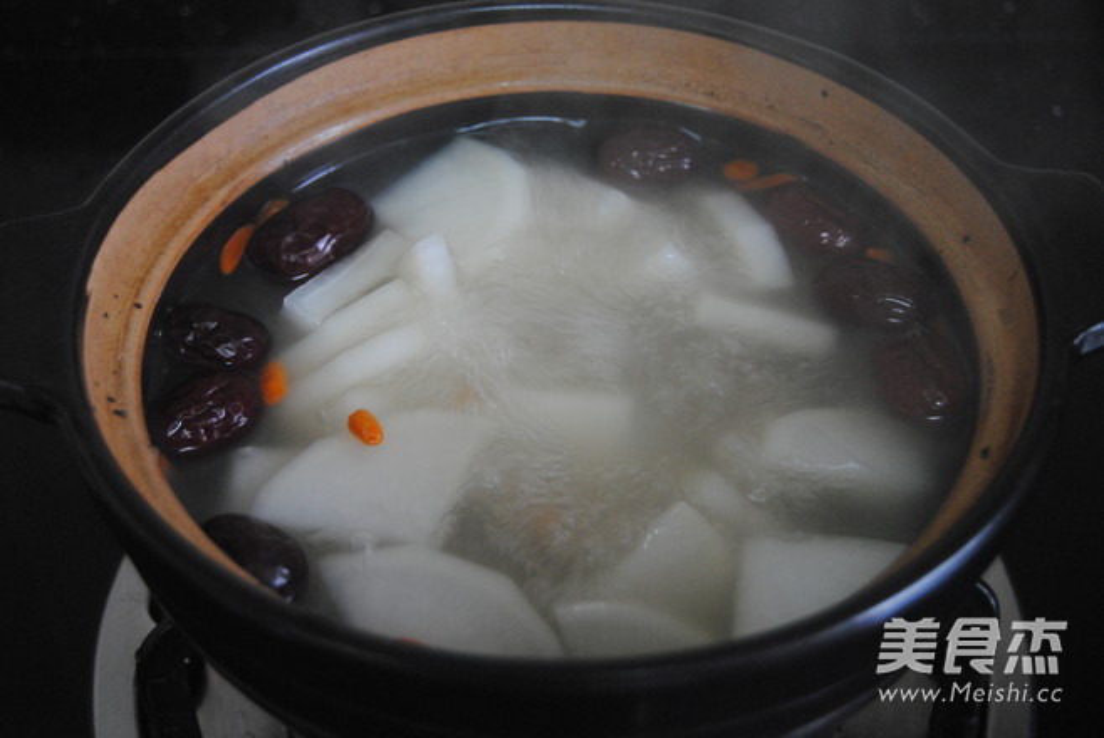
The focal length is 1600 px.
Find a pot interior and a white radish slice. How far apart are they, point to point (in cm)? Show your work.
Pot interior: at (559, 74), depth ~ 42.2 cm
White radish slice: at (437, 601), depth ~ 32.6 cm
Offset in the image plane ~ 12.8 cm
Depth offset = 42.2 - 32.6 = 9.6 cm
Distance = sqrt(offset in the image plane**2 + depth offset**2) = sqrt(12.8**2 + 9.6**2) = 16.0 cm
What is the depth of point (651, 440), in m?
0.360
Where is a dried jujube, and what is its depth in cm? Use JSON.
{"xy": [311, 233], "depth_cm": 39.0}
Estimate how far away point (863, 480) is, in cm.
35.4
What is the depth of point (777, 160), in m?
0.414
